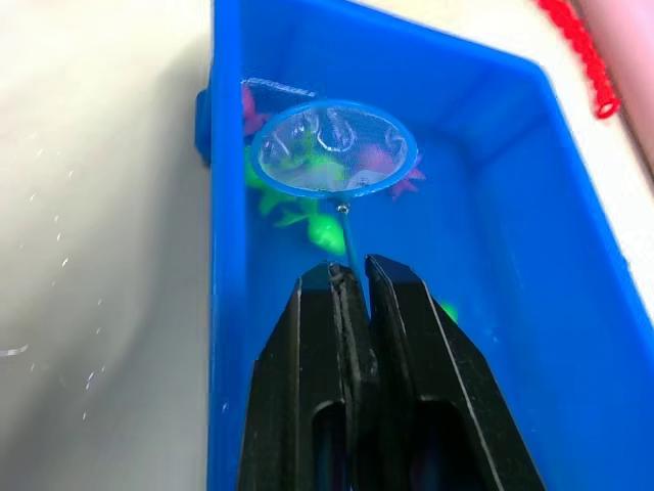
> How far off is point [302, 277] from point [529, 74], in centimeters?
About 22.9 centimeters
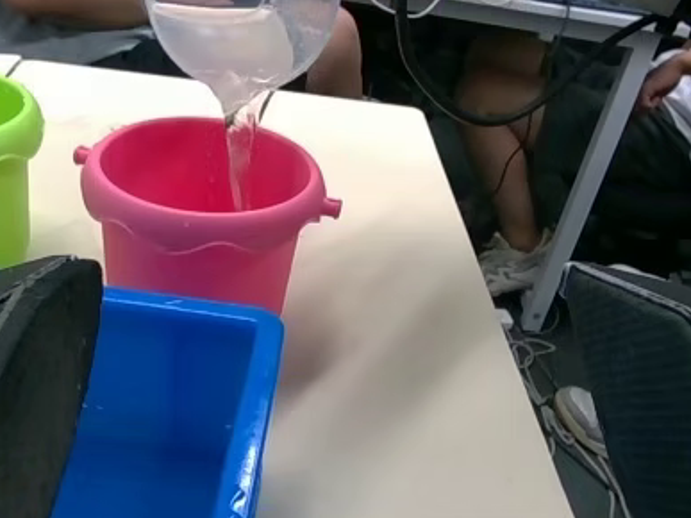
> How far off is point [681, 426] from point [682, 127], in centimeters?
About 133.2 centimeters
